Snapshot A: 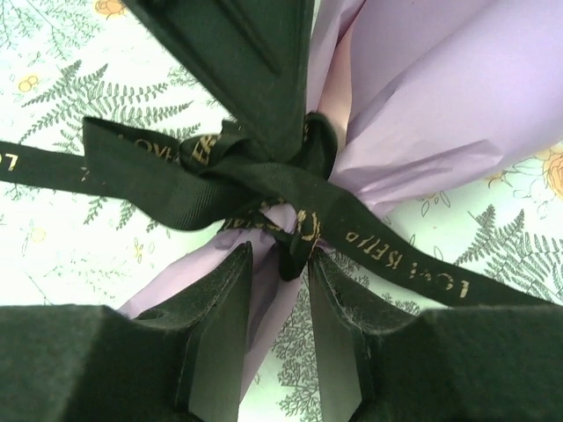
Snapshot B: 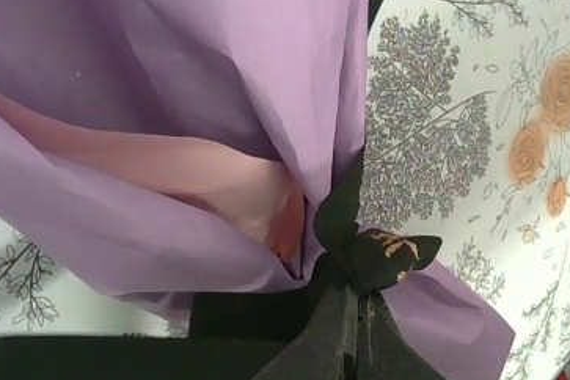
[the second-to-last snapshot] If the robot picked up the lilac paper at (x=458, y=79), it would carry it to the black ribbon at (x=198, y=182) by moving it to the left in the frame.
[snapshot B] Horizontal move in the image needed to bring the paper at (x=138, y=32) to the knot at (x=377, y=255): right.
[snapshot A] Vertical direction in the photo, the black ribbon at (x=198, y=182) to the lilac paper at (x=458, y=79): up.
